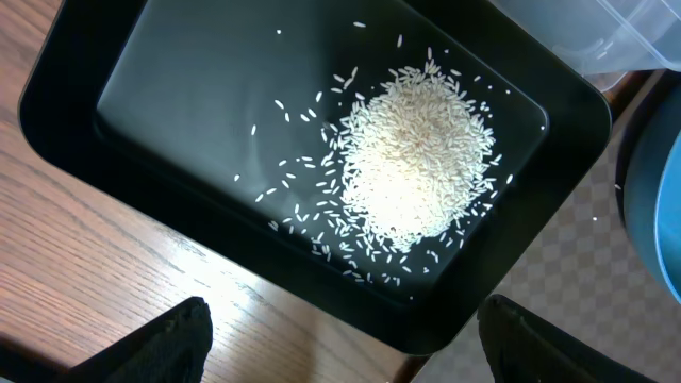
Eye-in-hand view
Query: Give the depth of the surface at x=138, y=179 relative to the camera. Reply in plain English.
Result: 0.206m.
Query: How far does the surface at x=325, y=27 lie from the point of view of this shot? Reply in plain English.
Result: That's 0.200m.
Query: Figure out the depth difference between the surface at x=14, y=157 and the closer surface at x=179, y=322
Reply in plain English.
Result: Roughly 0.130m.
Query: Farther one, the surface at x=254, y=85 or the surface at x=382, y=285? Reply in plain English.
Result: The surface at x=382, y=285, by depth.
Query: The surface at x=121, y=168: more than 0.33m from the lens or not? (yes/no)
Result: No.
Query: how far apart the surface at x=382, y=285 and the surface at x=325, y=27
Reply in plain English.
Result: Looks like 0.173m.
Query: how far between the surface at x=179, y=322 and the surface at x=121, y=168
Reply in plain English.
Result: Estimated: 0.162m.
